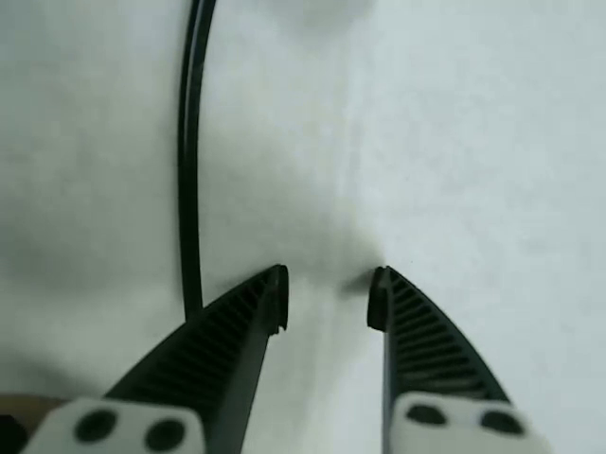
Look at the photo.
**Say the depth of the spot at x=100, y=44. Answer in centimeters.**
Somewhere near 9.7 cm.

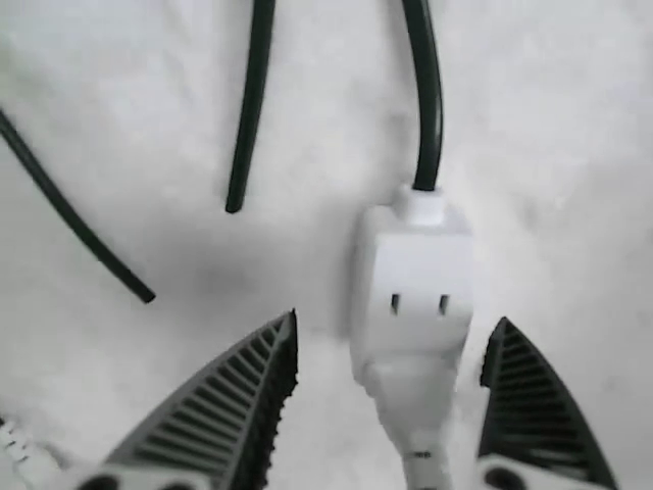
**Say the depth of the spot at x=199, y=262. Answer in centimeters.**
Somewhere near 13.0 cm.

